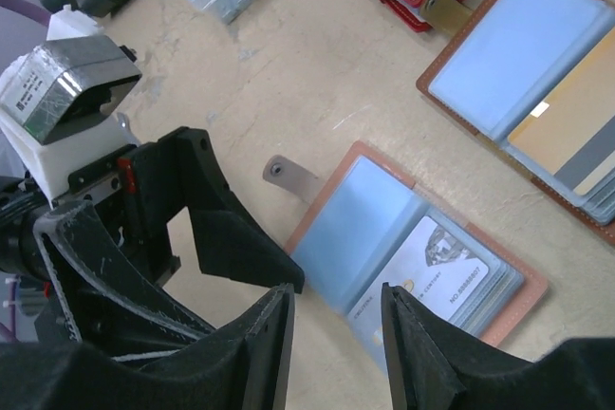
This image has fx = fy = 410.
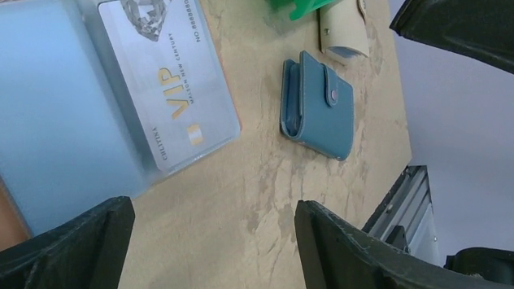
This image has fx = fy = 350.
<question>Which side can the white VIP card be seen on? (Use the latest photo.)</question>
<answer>Left</answer>
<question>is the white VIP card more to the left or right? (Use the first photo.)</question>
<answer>Right</answer>
